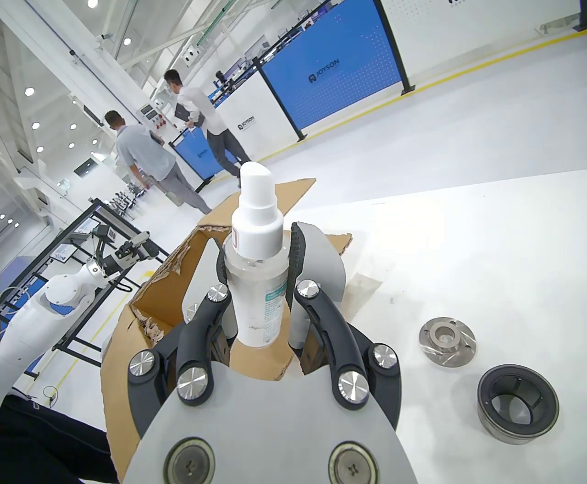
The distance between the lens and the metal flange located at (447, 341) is 0.24 m.
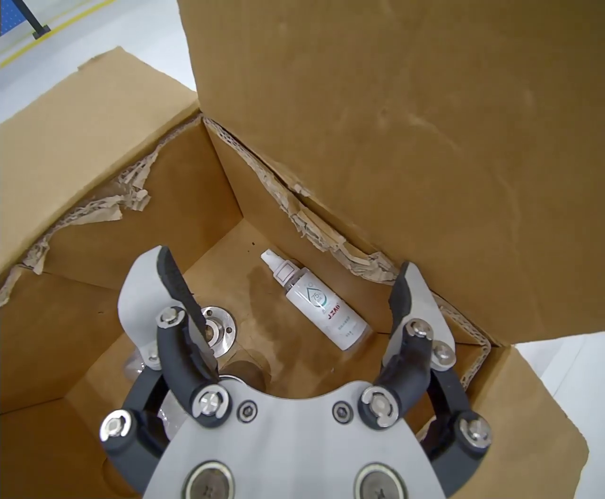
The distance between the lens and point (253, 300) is 0.28 m.
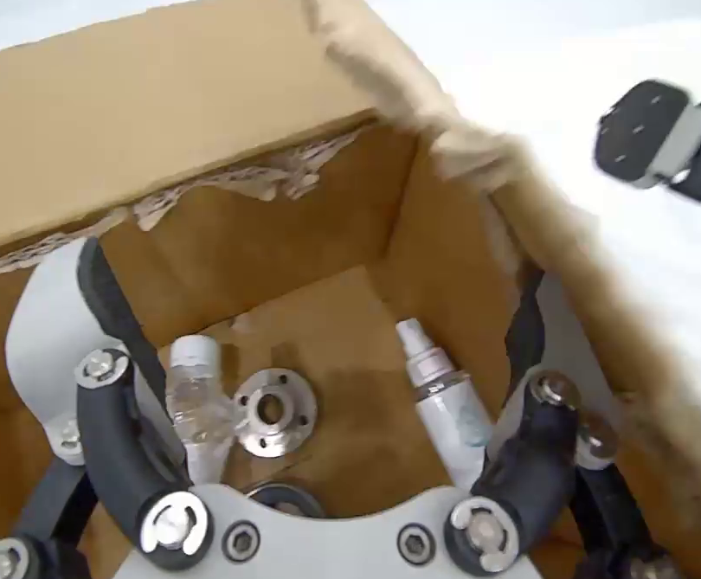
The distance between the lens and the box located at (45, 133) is 0.17 m.
